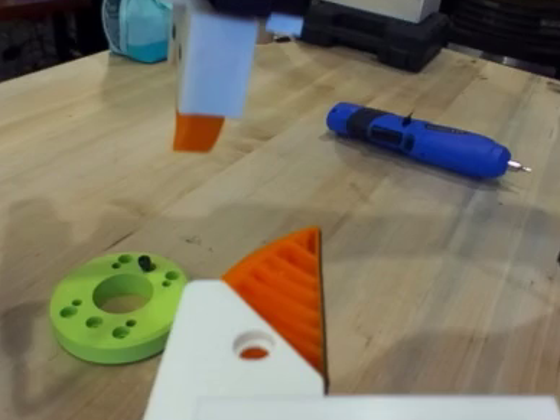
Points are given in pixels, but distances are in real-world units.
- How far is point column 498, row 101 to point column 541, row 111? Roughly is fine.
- About 6 cm.
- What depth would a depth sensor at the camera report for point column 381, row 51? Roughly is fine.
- About 83 cm.
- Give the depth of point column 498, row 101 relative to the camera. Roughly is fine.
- About 76 cm.
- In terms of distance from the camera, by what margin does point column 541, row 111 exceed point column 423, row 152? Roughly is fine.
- About 19 cm.
